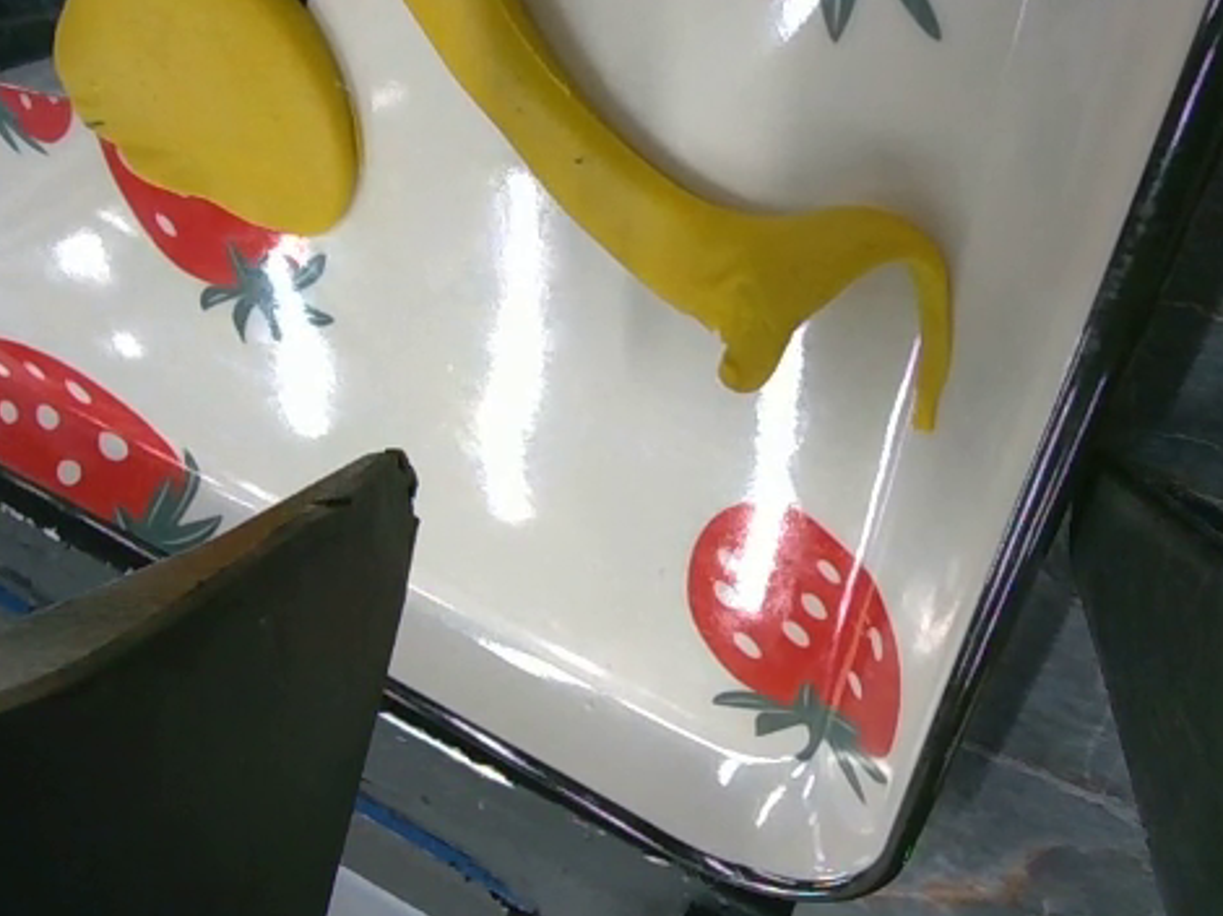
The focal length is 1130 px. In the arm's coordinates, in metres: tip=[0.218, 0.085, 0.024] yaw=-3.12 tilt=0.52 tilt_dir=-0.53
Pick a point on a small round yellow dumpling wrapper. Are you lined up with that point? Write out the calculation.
Small round yellow dumpling wrapper: at (193, 55)
Spot straight below the gripper: (798, 398)
Error right in the image ≈ -0.100 m
Error up in the image ≈ 0.037 m
Image right, in the arm's axes = (cos(yaw), sin(yaw)) = (cos(-3.12), sin(-3.12)) = (-1.000, -0.022)
Image up, in the arm's axes = (-sin(yaw), cos(yaw)) = (0.022, -1.000)
Move = error right × image right + error up × image up = -0.100 × (-1.000, -0.022) + 0.037 × (0.022, -1.000) = (0.101, -0.035) m
New position = tip + move = (0.218, 0.085) + (0.101, -0.035) = (0.319, 0.050) m
Distance to move = √(0.101² + (-0.035)²) = 0.107 m
Lined up (within 0.02 m)? 0.107 ≥ 0.02, so no
